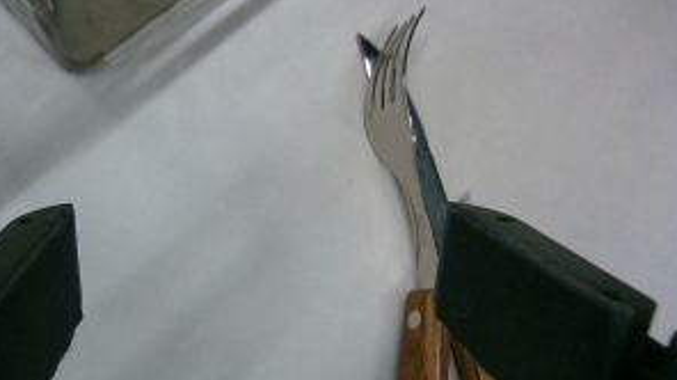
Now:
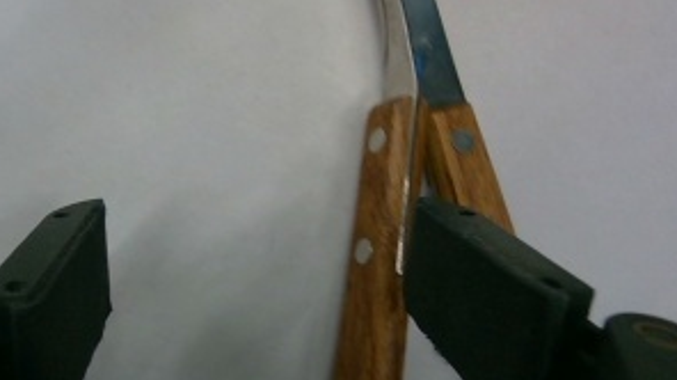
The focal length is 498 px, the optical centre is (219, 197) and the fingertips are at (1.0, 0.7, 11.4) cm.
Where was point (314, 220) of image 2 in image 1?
[365, 378]
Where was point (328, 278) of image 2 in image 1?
out of view
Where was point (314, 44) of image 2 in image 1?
[364, 242]
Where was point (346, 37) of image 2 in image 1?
[388, 237]
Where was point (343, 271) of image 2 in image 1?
out of view
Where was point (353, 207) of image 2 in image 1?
[396, 369]
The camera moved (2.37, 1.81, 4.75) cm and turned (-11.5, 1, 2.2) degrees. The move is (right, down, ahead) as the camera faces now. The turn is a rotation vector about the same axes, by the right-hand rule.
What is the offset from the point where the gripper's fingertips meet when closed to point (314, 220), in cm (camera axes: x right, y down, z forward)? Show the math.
Same point in image 1: (365, 378)
Lens distortion: small
Corrected for the turn = (365, 378) rotated by (11.5, -1, -2.2) degrees = (353, 265)
Disparity in y = 265 - 220 = 45 px
Pixels from centre = 265 - 197 = 68 px
Depth = (focal length * move down - pixels from centre * move ahead) / disparity = (498 * 1.81 - 68 * 4.75) / 45 = (901.38 - 323) / 45 = 578.38 / 45 = 12.9 cm
Right of the camera = (x - centre x) * depth / focal length = (314 - 219) * 12.9 / 498 = 2.5 cm
Down from the camera = (y - centre y) * depth / focal length = (220 - 197) * 12.9 / 498 = 0.6 cm
From the fingertips = (right, down, depth) - fingertips = (2.5, 0.6, 12.9) - (1.0, 0.7, 11.4) = (1.5, -0.1, 1.5) cm
Would the fingertips close on that exact spot? maybe
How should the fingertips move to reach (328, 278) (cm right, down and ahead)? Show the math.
Same point in image 1: out of view, so can't triangulate
Estimated depth ~ 12.3 cm
Right of the camera = (x - centre x) * depth / focal length = (328 - 219) * 12.3 / 498 = 2.7 cm
Down from the camera = (y - centre y) * depth / focal length = (278 - 197) * 12.3 / 498 = 2.0 cm
From the fingertips = (right, down, depth) - fingertips = (2.7, 2.0, 12.3) - (1.0, 0.7, 11.4) = (1.7, 1.3, 0.9) cm
Would the fingertips close on that exact spot? maybe
